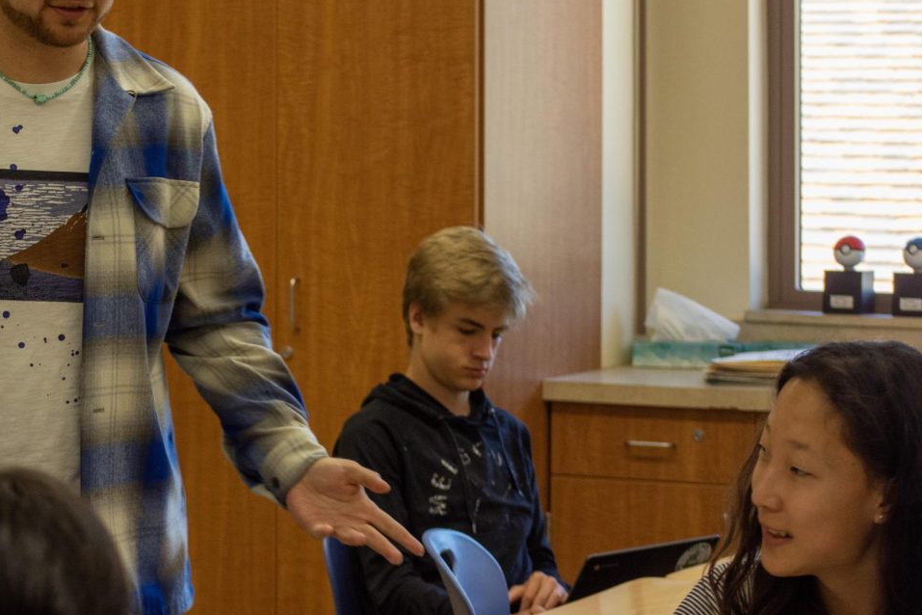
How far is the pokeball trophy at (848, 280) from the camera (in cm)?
403.9
